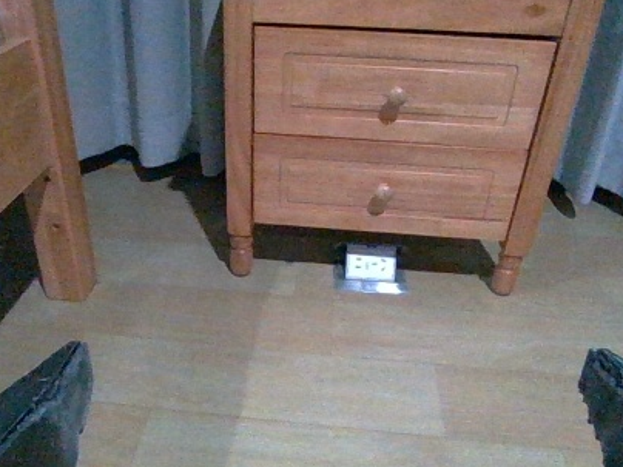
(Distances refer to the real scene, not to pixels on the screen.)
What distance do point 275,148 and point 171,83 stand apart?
34.7 centimetres

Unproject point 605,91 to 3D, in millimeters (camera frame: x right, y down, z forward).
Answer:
(502, -243, 1078)

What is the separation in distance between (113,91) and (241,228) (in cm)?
42.9

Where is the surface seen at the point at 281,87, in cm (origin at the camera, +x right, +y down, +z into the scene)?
(-4.1, -19.7, 82.8)

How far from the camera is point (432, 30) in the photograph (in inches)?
30.41

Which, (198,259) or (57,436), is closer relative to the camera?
(57,436)

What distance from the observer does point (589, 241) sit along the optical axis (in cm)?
114.6

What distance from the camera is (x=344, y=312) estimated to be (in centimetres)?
93.9

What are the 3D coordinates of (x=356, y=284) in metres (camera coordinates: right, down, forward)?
(0.072, 0.082, 1.003)

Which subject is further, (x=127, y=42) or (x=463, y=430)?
(x=127, y=42)

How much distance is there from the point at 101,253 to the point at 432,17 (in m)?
0.655

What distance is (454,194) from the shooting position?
88.4cm

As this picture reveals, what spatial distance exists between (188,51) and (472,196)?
57.0 centimetres

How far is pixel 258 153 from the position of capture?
0.878m

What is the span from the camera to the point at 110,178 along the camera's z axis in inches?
49.99

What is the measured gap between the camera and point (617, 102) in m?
1.109

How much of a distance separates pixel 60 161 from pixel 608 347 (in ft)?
2.607

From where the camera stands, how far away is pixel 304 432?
0.733 meters

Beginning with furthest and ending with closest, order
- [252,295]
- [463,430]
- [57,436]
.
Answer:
1. [252,295]
2. [463,430]
3. [57,436]

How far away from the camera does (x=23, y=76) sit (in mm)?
677

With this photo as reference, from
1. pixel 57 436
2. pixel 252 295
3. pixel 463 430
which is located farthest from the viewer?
pixel 252 295

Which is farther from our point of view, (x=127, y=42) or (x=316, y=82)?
(x=127, y=42)

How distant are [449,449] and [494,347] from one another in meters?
0.211
